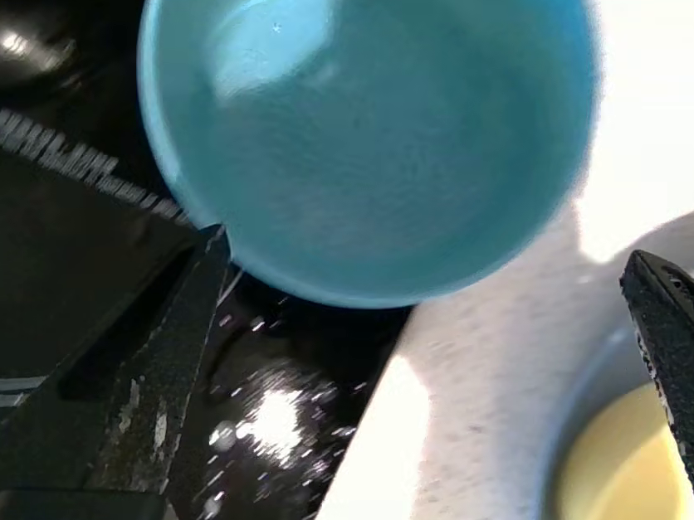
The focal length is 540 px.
camera depth of the spot at pixel 142,128:
18.1 cm
the teal-blue bowl @ 368,127 distance to camera:
17.1 cm
d(the spot at pixel 114,291, the teal-blue bowl @ 368,127):
10.1 cm
est. distance the spot at pixel 60,191 to the spot at pixel 225,517:
12.8 cm
the spot at pixel 412,452 / the spot at pixel 521,488 distance:
4.7 cm
the spot at pixel 225,517 z-depth:
19.8 cm
viewer distance to the spot at pixel 60,191:
18.1 cm
the spot at pixel 78,160 camera range:
18.0 cm
